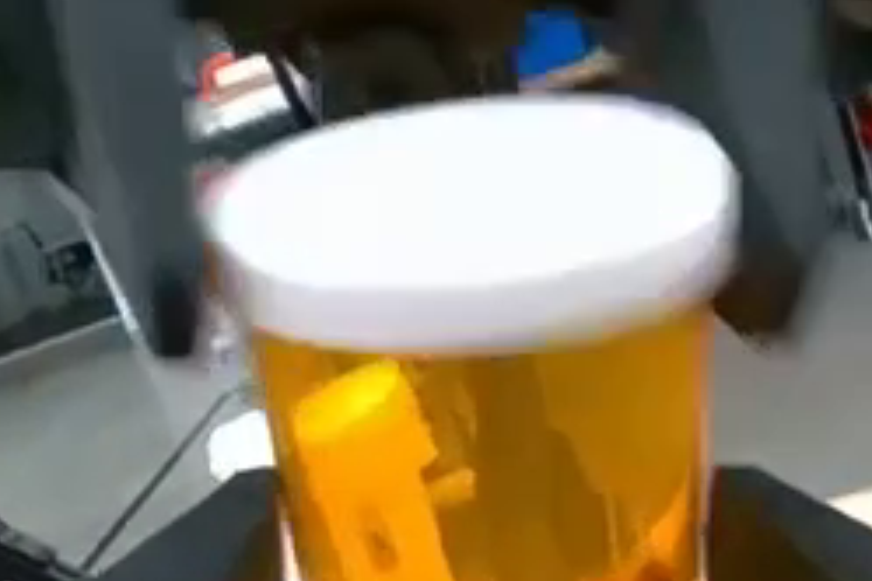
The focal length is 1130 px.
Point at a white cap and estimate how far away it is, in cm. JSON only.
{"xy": [506, 222], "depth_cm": 8.5}
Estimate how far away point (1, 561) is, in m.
0.699
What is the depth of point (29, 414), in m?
5.424
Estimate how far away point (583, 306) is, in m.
0.081
